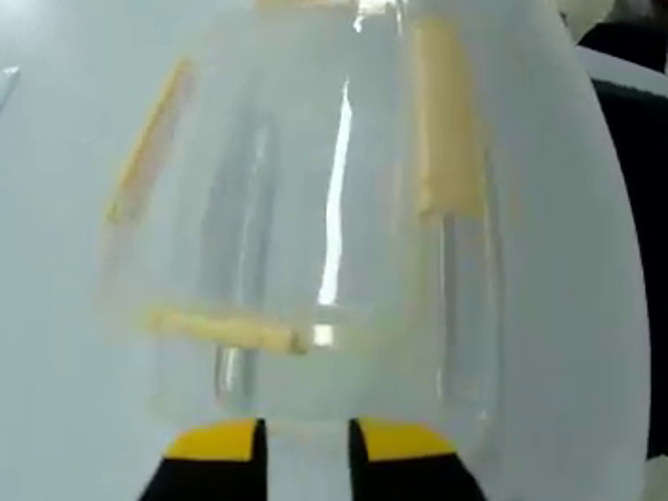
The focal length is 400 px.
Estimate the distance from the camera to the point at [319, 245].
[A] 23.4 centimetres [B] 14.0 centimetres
A
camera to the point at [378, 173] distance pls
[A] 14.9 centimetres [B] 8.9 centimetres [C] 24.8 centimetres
C
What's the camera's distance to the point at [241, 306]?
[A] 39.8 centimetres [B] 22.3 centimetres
B
